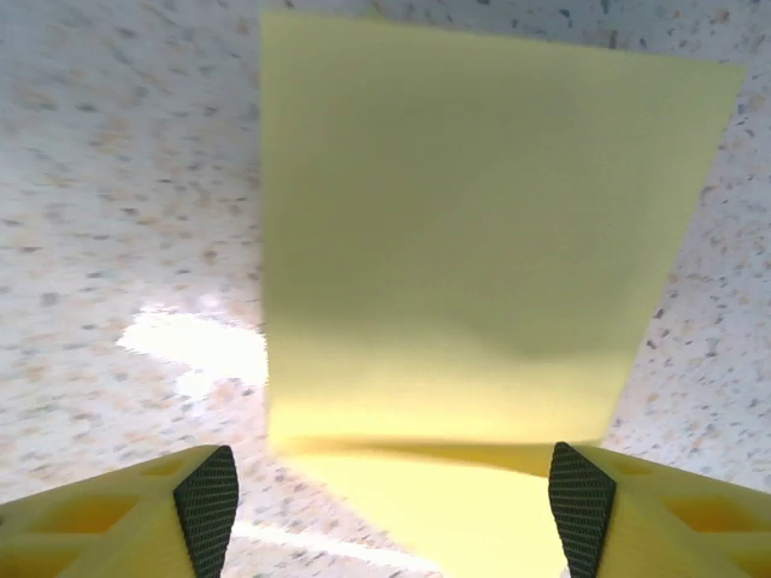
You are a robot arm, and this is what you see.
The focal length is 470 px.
Q1. Would moving the gripper 0.12 m in its pointing direction leave it still before the yellow sheet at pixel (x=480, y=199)? Answer yes or no.
A1. no

Q2. Sideways, where's the yellow sheet compared to the fingertips (metres)?
A2. 0.024 m right

Q3. If I want the jaws centered on the yellow sheet vertically in the wrist view, how far up or down do I go (metres)?
A3. 0.038 m up

